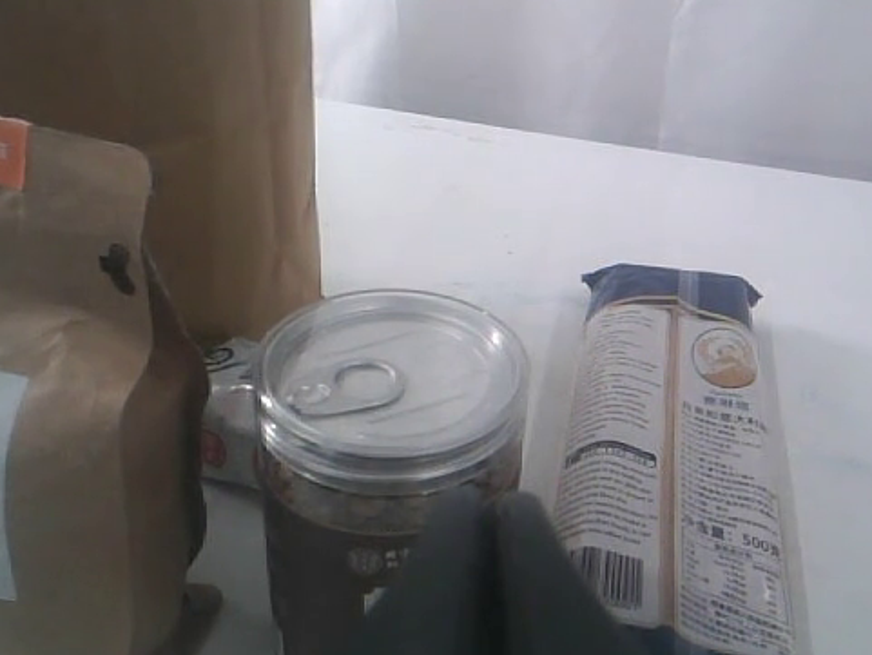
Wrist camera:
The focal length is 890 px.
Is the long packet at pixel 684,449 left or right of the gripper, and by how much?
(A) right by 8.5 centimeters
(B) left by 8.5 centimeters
A
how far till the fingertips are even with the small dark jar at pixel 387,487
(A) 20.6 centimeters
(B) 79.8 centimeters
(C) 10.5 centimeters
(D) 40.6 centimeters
C
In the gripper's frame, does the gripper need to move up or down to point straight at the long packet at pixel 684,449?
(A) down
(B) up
A
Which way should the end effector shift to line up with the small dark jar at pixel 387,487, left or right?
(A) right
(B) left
B
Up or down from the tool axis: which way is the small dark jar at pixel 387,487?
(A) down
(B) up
A
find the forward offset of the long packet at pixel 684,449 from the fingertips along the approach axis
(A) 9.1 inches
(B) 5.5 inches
A
